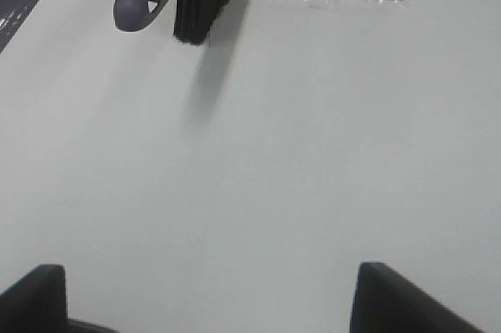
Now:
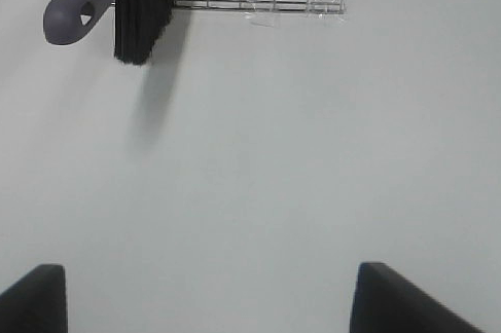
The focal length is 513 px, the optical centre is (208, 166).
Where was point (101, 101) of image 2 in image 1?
[159, 79]
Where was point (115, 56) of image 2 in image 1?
[174, 35]
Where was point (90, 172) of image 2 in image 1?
[146, 147]
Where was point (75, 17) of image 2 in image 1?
[143, 5]
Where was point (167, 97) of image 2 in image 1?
[222, 78]
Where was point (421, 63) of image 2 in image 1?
[480, 56]
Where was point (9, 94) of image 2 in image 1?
[75, 67]
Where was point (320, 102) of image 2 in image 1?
[372, 91]
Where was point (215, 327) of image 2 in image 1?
[254, 302]
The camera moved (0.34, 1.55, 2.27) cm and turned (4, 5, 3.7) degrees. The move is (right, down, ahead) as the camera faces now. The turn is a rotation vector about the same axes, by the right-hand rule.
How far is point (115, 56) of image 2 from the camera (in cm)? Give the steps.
Match in image 1: (174, 35)
Lens distortion: small
Corrected for the turn = (174, 35) rotated by (-4, -5, -3.7) degrees = (122, 75)
Parallax in y = 75 - 56 = 19 px
Pixels from centre = 75 - 166 = -91 px
Depth = (focal length * move down - pixels from centre * move ahead) / parallax = (513 * 1.55 - (-91) * 2.27) / 19 = (795.15 - (-206.57)) / 19 = 1001.72 / 19 = 52.7 cm
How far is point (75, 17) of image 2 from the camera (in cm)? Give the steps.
Match in image 1: (143, 5)
Lens distortion: small
Corrected for the turn = (143, 5) rotated by (-4, -5, -3.7) degrees = (89, 47)
Parallax in y = 47 - 17 = 30 px
Pixels from centre = 47 - 166 = -119 px
Depth = (focal length * move down - pixels from centre * move ahead) / parallax = (513 * 1.55 - (-119) * 2.27) / 30 = (795.15 - (-270.13)) / 30 = 1065.28 / 30 = 35.5 cm
